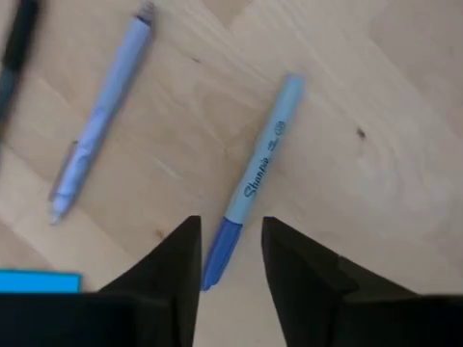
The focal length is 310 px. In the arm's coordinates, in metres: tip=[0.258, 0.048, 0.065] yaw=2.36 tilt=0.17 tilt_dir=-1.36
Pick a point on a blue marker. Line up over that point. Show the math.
Blue marker: at (252, 188)
Where the gripper would land: (237, 172)
Offset right in the image: about 0.009 m
Offset up in the image: about -0.006 m
Image right, in the arm's axes = (cos(yaw), sin(yaw)) = (cos(2.36), sin(2.36)) = (-0.710, 0.704)
Image up, in the arm's axes = (-sin(yaw), cos(yaw)) = (-0.704, -0.710)
Move = offset right * image right + offset up * image up = 0.009 * (-0.710, 0.704) + (-0.006) * (-0.704, -0.710) = (-0.002, 0.011) m
New position = tip + move = (0.258, 0.048) + (-0.002, 0.011) = (0.256, 0.059) m
Distance to move = sqrt((-0.002)^2 + 0.011^2) = 0.011 m
Lined up before the move (within 0.02 m)? 0.011 < 0.02, so yes
